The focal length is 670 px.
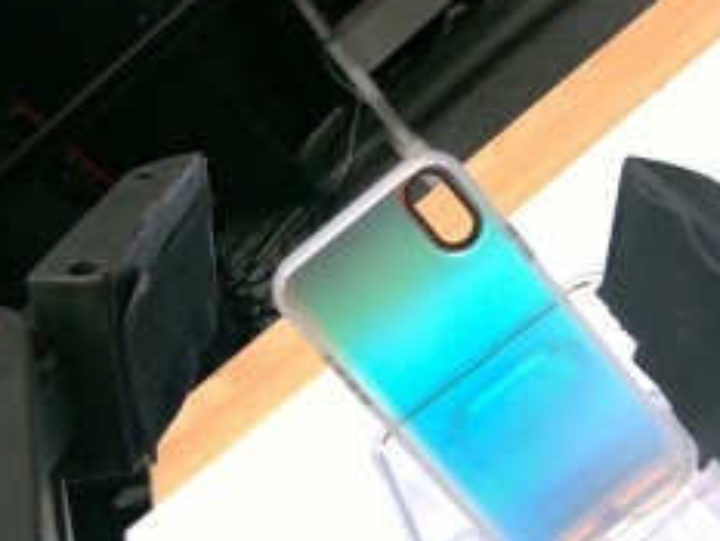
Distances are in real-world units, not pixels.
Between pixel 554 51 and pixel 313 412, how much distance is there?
4.649 ft

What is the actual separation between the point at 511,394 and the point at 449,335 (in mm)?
31

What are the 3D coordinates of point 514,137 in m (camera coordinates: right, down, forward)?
(0.105, -0.091, 0.451)

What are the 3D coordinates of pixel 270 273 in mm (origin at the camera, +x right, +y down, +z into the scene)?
(-210, 5, 1581)

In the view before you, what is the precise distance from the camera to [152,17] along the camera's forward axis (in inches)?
51.42

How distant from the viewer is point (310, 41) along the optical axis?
5.046ft

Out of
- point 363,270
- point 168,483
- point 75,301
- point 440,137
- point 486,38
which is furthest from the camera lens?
point 486,38

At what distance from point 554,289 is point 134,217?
0.17 m

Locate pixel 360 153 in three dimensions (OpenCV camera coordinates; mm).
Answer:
(0, -313, 1770)

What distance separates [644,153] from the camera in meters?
0.34

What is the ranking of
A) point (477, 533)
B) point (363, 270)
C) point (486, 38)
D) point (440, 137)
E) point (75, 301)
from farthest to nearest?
point (486, 38)
point (440, 137)
point (477, 533)
point (363, 270)
point (75, 301)

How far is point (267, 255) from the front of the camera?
164.7 cm

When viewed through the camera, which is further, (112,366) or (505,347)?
(505,347)

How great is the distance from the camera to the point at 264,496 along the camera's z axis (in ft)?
1.16

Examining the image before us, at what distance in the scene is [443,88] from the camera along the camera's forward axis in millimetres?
1756

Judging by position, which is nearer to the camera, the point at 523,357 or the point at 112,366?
the point at 112,366

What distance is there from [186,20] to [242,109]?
1.902ft

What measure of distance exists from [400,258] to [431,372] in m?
0.04

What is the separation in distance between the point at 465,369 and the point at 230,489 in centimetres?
19.7

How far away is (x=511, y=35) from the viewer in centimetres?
171.7

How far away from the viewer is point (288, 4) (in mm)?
1439

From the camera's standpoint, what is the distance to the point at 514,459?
238 millimetres

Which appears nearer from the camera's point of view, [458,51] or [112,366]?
[112,366]
